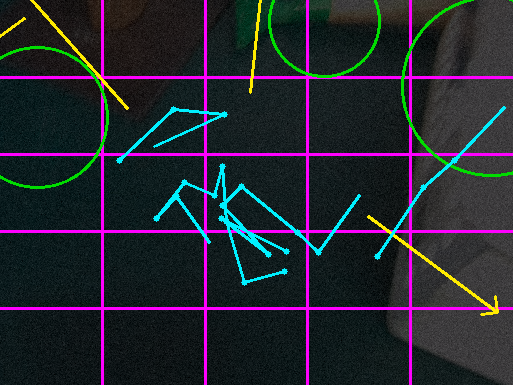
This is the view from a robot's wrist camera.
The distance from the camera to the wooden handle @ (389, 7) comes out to 25.7 cm.
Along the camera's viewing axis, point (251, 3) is 25.7 cm out.
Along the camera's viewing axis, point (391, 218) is 20.7 cm out.
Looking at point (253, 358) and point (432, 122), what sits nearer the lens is point (253, 358).
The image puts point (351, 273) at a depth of 19.1 cm.
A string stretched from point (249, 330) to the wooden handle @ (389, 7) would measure 19.3 cm.
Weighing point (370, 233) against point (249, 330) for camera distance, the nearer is point (249, 330).
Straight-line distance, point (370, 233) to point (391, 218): 1.3 cm.
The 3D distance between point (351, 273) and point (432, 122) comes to 8.1 cm.
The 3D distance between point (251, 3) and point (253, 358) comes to 19.6 cm.
